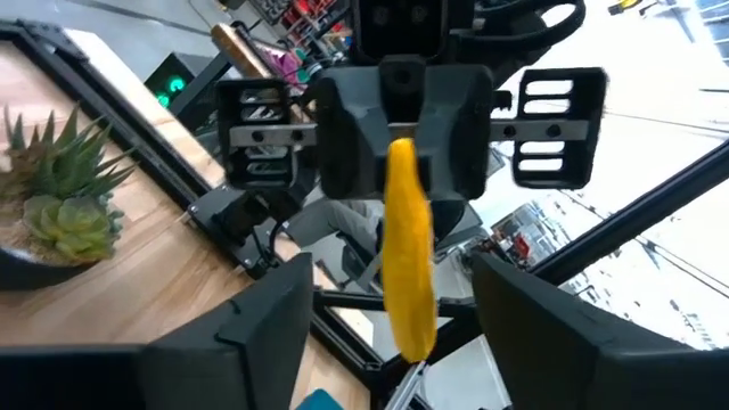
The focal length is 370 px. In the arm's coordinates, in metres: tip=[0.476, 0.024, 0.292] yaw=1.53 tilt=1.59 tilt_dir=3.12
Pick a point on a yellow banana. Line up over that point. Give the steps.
Yellow banana: pixel (411, 309)
Going straight down, the gripper lands at: (400, 272)
Offset right in the picture ≈ 0.009 m
Offset up in the picture ≈ -0.005 m
Picture right, in the arm's axes = (cos(yaw), sin(yaw)) = (cos(1.53), sin(1.53)) = (0.041, 0.999)
Picture up, in the arm's axes = (-sin(yaw), cos(yaw)) = (-0.999, 0.041)
Move = offset right × picture right + offset up × picture up = 0.009 × (0.041, 0.999) + (-0.005) × (-0.999, 0.041) = (0.005, 0.009) m
Target = tip + move = (0.476, 0.024) + (0.005, 0.009) = (0.481, 0.033) m
Length of the move = √(0.005² + 0.009²) = 0.010 m
Lined up already (within 0.02 m)? 0.010 < 0.02, so yes
